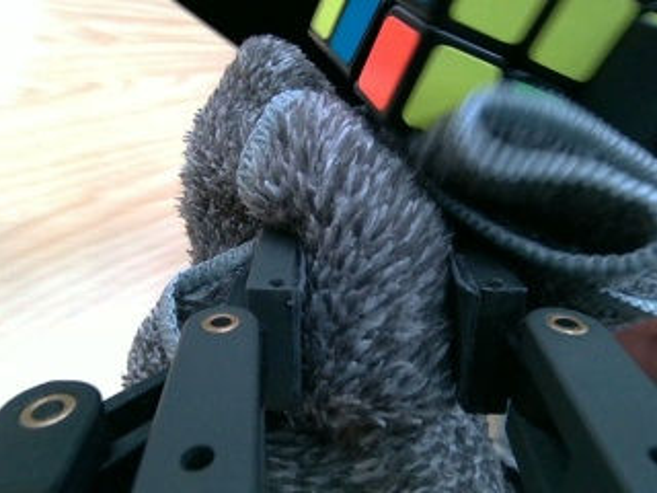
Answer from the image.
- the point at (33, 216) depth estimate: 20.4 centimeters
- camera-to-point at (629, 214) distance: 8.9 centimeters
- the point at (333, 362) depth estimate: 8.1 centimeters
- dist the point at (629, 214) to the point at (629, 290): 1.5 centimeters
- measured distance the point at (510, 111) to the point at (333, 362): 6.1 centimeters
- camera range to the point at (629, 290): 9.1 centimeters
